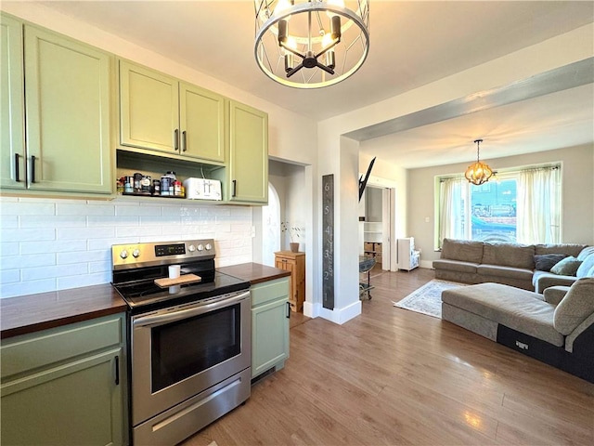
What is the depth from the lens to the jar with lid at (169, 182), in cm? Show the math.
Edge pixels: (168, 171), (166, 196)
Real size across the view ~ 18.7 cm
Apparent size = sqrt((168 - 166)**2 + (196 - 171)**2) = 25 px
Focal length ~ 250 px
Depth = focal length * real size / apparent size = 250 * 18.7 / 25 = 187.0 cm
